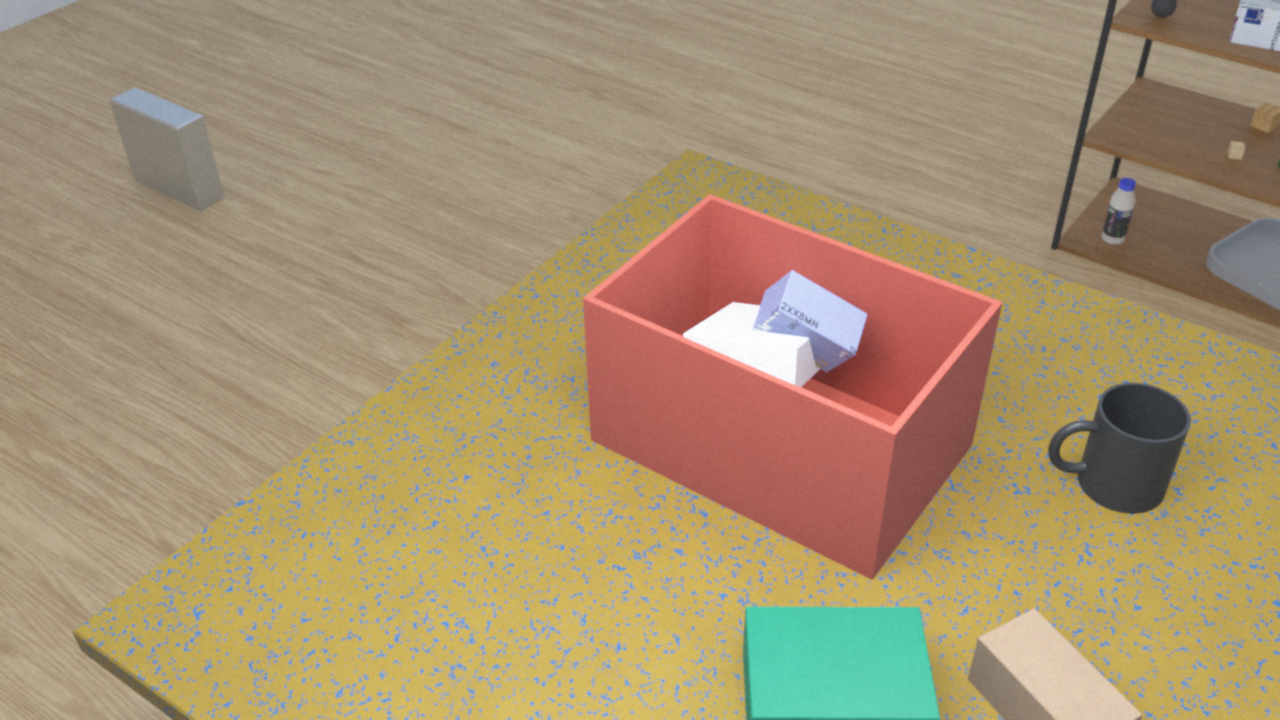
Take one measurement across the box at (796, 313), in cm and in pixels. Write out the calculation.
Real span ≈ 9.3 cm
Edge pixels: (764, 295), (856, 348)
Span in the image = √((856 − 764)² + (348 − 295)²) = 106 px
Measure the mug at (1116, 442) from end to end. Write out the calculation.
Real span ≈ 11.2 cm
Edge pixels: (1095, 502), (1138, 383)
Span in the image = √((1138 − 1095)² + (502 − 383)²) = 127 px
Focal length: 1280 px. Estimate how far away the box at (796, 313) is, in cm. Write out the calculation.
Depth = focal length × real span / span in the image = 1280 × 9.3 / 106 = 112.3 cm
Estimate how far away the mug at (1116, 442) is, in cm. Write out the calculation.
Depth = focal length × real span / span in the image = 1280 × 11.2 / 127 = 112.9 cm
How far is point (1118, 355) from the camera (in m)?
1.301
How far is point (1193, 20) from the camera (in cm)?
226.8
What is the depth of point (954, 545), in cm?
111.1
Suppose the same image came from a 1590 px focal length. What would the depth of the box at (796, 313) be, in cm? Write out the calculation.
Depth = focal length × real span / span in the image = 1590 × 9.3 / 106 = 139.5 cm
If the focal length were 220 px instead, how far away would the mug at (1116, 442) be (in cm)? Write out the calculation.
Depth = focal length × real span / span in the image = 220 × 11.2 / 127 = 19.4 cm
